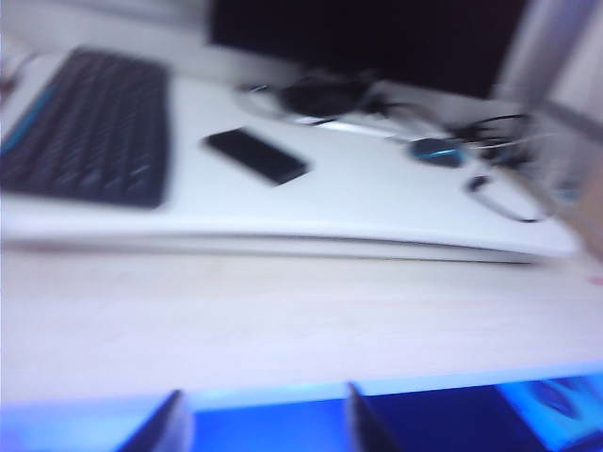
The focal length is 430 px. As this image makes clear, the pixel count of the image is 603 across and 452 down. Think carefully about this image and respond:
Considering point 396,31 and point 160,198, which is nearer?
point 160,198

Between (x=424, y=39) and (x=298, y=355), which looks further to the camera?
(x=424, y=39)

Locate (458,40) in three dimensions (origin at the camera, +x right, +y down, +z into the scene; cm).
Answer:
(25.9, -32.6, 74.9)

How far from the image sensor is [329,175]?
569mm

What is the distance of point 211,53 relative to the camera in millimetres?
747

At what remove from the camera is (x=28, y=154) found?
38.3cm

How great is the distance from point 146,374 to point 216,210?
0.168m

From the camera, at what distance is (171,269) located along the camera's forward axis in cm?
42.1

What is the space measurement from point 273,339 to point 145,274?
0.137 metres

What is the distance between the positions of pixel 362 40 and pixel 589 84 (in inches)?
21.02

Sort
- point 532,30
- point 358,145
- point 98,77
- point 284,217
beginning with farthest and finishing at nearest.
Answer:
point 532,30, point 358,145, point 98,77, point 284,217

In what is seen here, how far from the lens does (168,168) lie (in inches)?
17.69

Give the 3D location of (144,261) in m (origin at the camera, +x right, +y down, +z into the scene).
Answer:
(-0.161, 0.034, 0.420)

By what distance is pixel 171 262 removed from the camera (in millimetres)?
430

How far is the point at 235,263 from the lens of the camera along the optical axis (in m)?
0.456

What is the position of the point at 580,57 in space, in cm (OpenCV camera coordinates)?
(57.5, -35.9, 90.8)

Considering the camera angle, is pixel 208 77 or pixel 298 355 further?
pixel 208 77

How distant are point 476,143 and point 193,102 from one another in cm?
61.2

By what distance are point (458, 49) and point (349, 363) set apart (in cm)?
61.7

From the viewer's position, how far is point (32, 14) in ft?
2.118

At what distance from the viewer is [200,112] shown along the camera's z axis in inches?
24.62

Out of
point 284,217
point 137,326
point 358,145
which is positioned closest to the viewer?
point 137,326

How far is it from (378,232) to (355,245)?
30 millimetres
